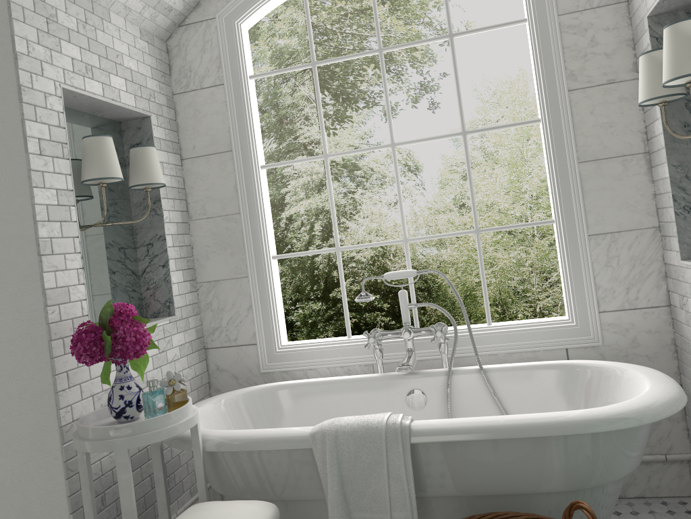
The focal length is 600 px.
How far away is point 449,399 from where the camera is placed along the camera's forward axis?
112 inches

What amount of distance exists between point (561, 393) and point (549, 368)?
0.39 feet

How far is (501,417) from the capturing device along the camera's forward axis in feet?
6.82

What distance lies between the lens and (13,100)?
7.69ft

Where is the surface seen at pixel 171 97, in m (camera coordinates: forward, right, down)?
(3.50, -1.02, -0.80)

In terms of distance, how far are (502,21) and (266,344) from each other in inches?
247

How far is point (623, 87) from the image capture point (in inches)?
116

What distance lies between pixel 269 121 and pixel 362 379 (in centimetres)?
638

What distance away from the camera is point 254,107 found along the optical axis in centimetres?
346

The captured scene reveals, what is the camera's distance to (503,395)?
2.80 meters

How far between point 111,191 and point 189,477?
155 cm

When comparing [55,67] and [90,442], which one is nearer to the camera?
[90,442]

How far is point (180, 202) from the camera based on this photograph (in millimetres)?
3433

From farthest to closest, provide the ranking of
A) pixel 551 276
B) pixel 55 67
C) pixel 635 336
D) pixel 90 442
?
pixel 551 276 > pixel 635 336 > pixel 55 67 > pixel 90 442

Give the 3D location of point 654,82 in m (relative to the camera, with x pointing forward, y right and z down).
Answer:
(2.43, 1.26, -0.62)

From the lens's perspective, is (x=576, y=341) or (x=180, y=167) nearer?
(x=576, y=341)

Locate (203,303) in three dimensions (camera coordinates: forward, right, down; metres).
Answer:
(3.49, -0.83, 0.40)

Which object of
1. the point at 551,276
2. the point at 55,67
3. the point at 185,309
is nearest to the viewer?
the point at 55,67

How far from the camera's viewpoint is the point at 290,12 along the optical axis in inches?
342

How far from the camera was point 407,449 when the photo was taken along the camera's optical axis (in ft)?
6.82

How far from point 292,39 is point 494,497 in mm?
7650

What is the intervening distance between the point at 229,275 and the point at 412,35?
5888mm

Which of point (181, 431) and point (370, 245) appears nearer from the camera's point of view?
point (181, 431)
